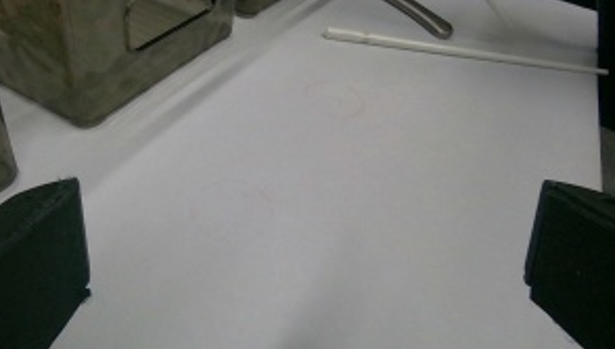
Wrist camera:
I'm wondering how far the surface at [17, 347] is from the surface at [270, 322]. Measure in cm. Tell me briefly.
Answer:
distance from the surface at [270, 322] to the surface at [17, 347] is roughly 12.3 cm
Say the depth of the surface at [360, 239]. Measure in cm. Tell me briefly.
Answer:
The range from the camera to the surface at [360, 239] is 22.2 cm.
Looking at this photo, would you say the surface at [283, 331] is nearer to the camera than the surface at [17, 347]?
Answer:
nope
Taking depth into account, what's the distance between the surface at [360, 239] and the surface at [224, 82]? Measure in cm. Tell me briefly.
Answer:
Measured point to point, the surface at [360, 239] and the surface at [224, 82] are 14.1 cm apart.
